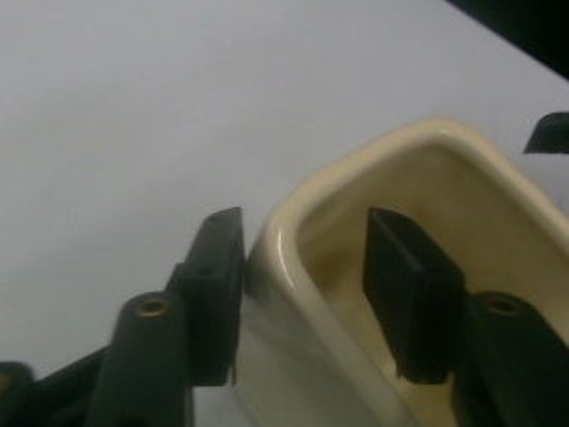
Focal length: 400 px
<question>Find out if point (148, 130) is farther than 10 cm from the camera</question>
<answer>Yes.</answer>
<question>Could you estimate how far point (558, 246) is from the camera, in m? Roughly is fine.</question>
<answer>I'd estimate 0.09 m.</answer>
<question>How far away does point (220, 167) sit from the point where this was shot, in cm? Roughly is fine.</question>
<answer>It's 22 cm away.</answer>
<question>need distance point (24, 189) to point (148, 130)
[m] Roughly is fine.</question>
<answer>~0.07 m</answer>
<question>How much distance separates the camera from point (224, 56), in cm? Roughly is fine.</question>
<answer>Its depth is about 27 cm.</answer>
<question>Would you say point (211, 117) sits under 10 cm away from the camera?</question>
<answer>No.</answer>
